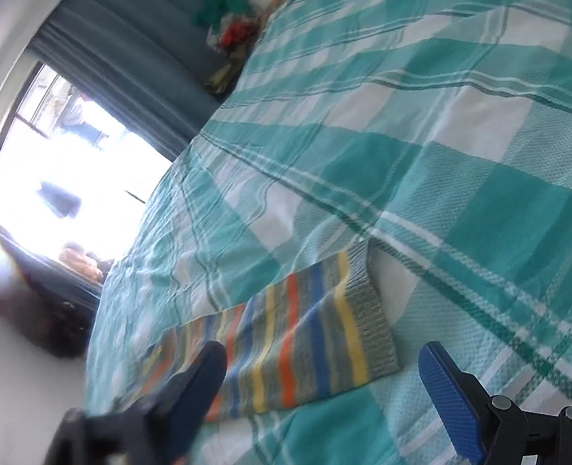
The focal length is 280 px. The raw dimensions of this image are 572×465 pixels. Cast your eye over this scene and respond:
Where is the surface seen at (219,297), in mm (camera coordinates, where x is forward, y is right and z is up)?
(331, -82, -76)

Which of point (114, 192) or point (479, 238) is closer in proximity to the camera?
point (479, 238)

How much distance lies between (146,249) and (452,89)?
893 millimetres

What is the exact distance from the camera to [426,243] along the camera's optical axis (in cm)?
16.6

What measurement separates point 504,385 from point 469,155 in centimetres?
15.5

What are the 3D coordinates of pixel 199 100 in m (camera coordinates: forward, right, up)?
(1.904, -0.665, 0.998)

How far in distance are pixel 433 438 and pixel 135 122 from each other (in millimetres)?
2395

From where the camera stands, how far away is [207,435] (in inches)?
8.29

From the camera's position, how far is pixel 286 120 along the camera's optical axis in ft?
1.650

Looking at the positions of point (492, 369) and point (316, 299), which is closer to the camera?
point (492, 369)

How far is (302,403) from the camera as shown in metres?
0.169

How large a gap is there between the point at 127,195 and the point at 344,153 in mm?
2739

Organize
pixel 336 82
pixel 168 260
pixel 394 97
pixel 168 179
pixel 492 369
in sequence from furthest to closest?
1. pixel 168 179
2. pixel 168 260
3. pixel 336 82
4. pixel 394 97
5. pixel 492 369

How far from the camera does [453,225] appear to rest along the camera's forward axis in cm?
15.5

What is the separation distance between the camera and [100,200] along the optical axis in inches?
97.71

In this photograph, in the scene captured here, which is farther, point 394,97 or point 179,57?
point 179,57

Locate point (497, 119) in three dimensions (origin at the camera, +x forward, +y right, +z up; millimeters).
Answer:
(161, 157, 95)

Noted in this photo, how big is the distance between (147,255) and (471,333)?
0.841 m

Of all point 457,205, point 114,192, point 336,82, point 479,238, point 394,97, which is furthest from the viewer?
point 114,192

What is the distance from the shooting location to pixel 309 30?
0.686 metres

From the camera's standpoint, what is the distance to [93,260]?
8.762 ft

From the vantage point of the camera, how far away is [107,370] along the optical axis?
0.610 metres

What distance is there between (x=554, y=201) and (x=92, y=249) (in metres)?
3.554
